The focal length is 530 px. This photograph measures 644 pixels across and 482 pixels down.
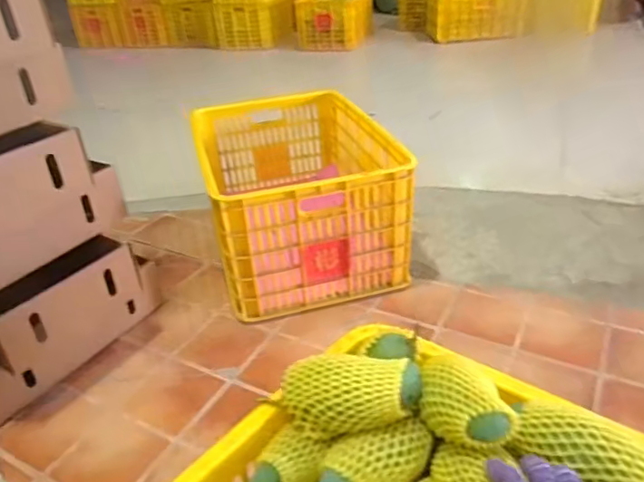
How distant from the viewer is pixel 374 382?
1.630ft

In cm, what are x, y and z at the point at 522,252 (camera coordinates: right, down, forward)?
(51.1, 2.9, 135.6)

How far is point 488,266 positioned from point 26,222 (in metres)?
1.02

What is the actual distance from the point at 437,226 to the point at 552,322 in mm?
500

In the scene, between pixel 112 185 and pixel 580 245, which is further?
pixel 580 245

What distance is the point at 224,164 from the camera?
1.59 m

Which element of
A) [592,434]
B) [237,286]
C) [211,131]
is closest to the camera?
[592,434]

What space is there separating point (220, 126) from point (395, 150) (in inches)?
23.48

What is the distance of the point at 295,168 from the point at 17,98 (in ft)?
2.91

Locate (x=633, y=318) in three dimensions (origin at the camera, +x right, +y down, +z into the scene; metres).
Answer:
(0.635, 0.158, 1.082)

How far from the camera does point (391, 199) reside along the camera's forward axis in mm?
1100

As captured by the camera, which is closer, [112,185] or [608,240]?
[112,185]

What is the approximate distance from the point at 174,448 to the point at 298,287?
413 millimetres

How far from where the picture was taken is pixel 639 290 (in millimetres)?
1158

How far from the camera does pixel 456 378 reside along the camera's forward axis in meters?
0.50

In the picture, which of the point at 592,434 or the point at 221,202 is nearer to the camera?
the point at 592,434

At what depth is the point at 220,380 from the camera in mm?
1026

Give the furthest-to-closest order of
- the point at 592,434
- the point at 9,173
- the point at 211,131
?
the point at 211,131 > the point at 9,173 > the point at 592,434

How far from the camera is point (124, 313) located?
1121 millimetres

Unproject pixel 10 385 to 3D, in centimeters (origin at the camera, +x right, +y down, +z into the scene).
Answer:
(-54.3, 25.2, 92.5)

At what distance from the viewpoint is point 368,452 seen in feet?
1.59

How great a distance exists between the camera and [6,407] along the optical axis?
0.94 m

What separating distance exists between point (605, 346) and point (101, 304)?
100.3cm
